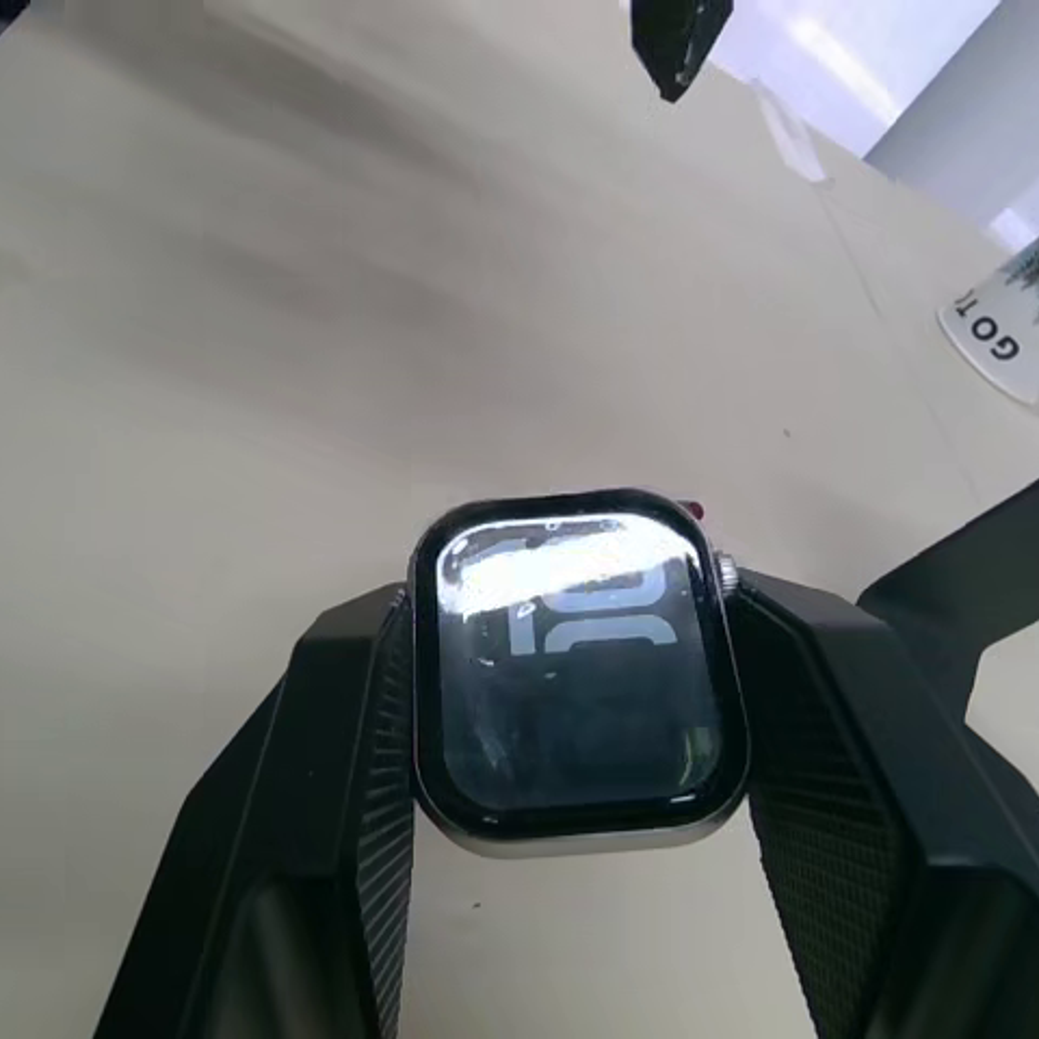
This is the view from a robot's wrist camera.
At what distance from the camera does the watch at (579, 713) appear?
0.085 metres.
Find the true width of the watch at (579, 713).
0.032 metres.
